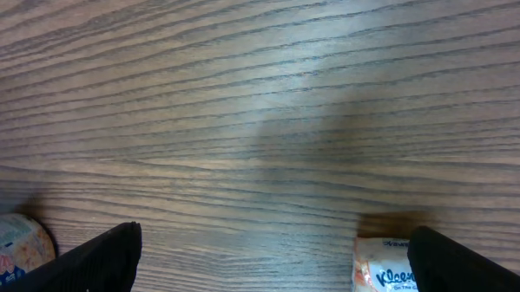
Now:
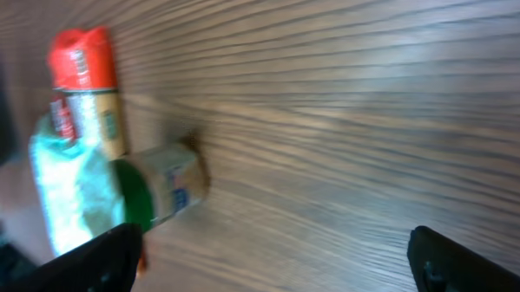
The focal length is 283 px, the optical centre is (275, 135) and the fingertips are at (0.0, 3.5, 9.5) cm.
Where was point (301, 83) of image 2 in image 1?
[146, 136]
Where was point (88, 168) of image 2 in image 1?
out of view
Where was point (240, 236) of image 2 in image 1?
out of view
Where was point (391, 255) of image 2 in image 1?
[253, 285]
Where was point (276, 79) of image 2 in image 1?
[121, 133]
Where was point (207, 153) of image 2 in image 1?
[53, 219]
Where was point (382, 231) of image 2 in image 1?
[241, 265]
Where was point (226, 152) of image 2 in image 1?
[75, 214]
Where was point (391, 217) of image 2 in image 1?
[245, 249]
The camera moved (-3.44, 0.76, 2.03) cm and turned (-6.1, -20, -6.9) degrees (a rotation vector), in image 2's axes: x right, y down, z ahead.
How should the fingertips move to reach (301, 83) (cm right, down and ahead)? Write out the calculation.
Match in image 1: (146, 136)
Lens distortion: small
With the camera's turn undone = (146, 136) rotated by (6.1, 20, 6.9) degrees = (255, 98)
Parallax in x = 255 - 301 = -46 px
Pixels from centre = 255 - 275 = -20 px
Depth = (focal length * move right - pixels from centre * move ahead) / parallax = (283 * (-3.44) - (-20) * 2.03) / (-46) = (-973.52 - (-40.6)) / (-46) = -932.92 / (-46) = 20.3 cm
Right of the camera = (x - centre x) * depth / focal length = (301 - 275) * 20.3 / 283 = 1.9 cm
Down from the camera = (y - centre y) * depth / focal length = (83 - 135) * 20.3 / 283 = -3.7 cm
Offset = (right, down, depth) - fingertips = (1.9, -3.7, 20.3) - (0.0, 3.5, 9.5) = (1.9, -7.2, 10.8) cm
If I closed now, would that point be between the fingertips? no
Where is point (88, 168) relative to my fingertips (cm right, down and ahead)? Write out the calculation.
Match in image 1: out of view, so can't triangulate
Depth by eye: about 17.1 cm
Right of the camera: about -11.5 cm
Down from the camera: about 2.0 cm
Offset = (right, down, depth) - fingertips = (-11.5, 2.0, 17.1) - (0.0, 3.5, 9.5) = (-11.5, -1.5, 7.6) cm
If I closed now, would that point be between the fingertips? no
